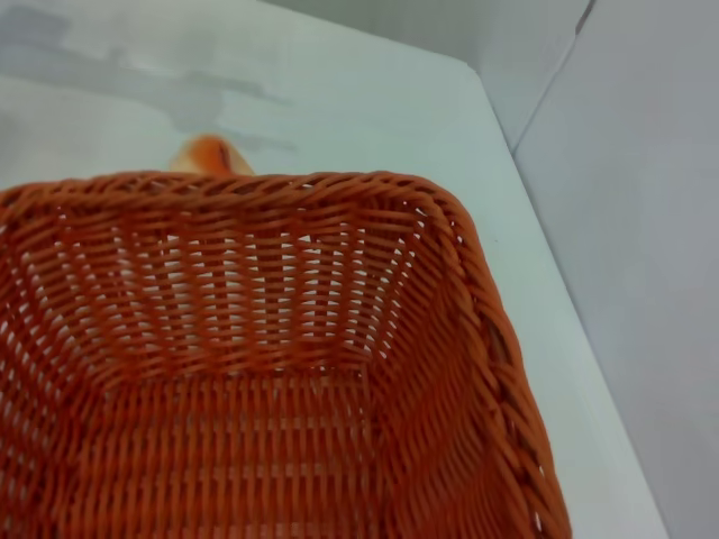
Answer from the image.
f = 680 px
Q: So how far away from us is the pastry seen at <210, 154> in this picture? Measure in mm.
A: 427 mm
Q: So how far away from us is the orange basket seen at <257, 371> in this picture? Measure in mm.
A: 364 mm
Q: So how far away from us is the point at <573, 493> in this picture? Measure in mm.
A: 366 mm
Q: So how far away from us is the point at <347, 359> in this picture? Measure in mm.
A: 377 mm
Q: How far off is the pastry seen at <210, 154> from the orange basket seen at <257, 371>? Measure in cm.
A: 14.7 cm
